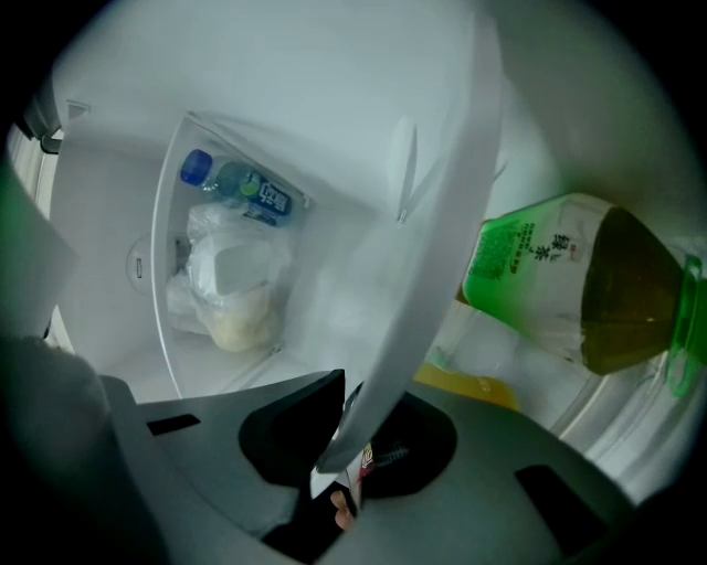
the surface at (271,188) z-depth	205 millimetres.
distance from camera to the surface at (275,352)	388 millimetres.
farther from viewpoint the surface at (261,196) vs the surface at (368,254)	The surface at (368,254).
lens-to-surface at (373,210) distance	287 millimetres.
the surface at (368,254) to the surface at (330,267) straight line	81 millimetres.
depth at the surface at (356,206)	293 millimetres.
